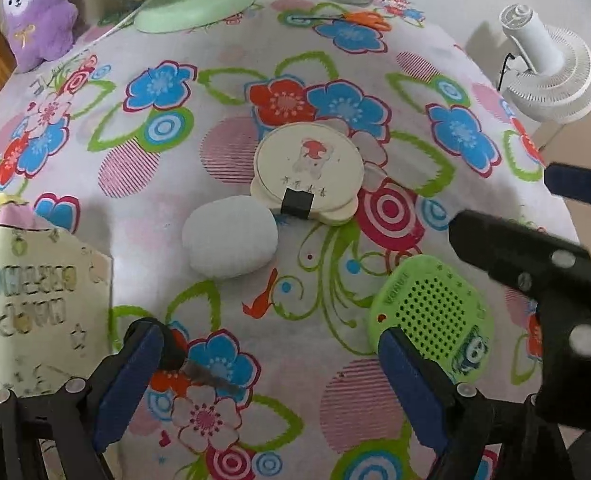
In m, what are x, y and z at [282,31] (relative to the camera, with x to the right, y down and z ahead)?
(-0.009, -0.237, 0.270)

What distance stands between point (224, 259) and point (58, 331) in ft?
0.32

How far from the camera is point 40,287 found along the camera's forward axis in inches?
3.51

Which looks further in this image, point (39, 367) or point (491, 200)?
point (491, 200)

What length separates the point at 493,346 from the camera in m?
0.16

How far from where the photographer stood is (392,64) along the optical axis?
0.26 metres

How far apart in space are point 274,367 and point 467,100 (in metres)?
0.31

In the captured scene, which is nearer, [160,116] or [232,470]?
[232,470]

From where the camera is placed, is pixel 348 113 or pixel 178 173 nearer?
pixel 178 173

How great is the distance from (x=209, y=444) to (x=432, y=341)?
0.472 ft

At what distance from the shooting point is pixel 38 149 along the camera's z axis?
198 mm

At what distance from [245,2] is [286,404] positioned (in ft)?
1.44

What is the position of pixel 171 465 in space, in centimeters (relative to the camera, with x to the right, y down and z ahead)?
(-7.0, 13.4, 12.3)

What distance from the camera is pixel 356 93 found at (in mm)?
232

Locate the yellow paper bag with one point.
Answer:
(4, 294)

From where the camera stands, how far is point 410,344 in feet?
0.32

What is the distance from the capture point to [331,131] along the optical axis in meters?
0.20

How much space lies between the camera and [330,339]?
15.9 centimetres
